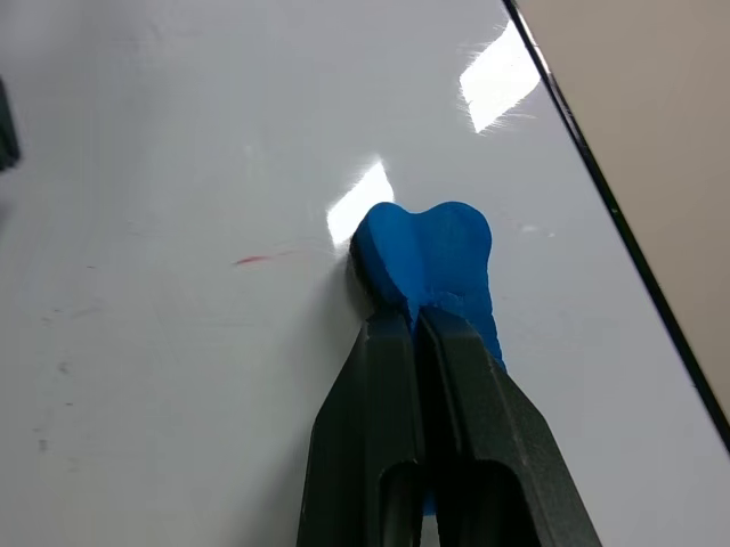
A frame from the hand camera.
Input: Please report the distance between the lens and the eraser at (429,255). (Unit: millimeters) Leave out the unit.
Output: 109
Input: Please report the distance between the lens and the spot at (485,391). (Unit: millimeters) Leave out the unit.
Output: 67
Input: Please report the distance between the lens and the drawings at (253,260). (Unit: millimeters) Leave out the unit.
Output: 109
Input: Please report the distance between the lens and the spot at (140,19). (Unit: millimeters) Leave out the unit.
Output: 132
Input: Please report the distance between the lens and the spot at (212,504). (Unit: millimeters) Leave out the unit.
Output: 88
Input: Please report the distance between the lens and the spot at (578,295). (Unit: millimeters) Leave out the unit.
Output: 123
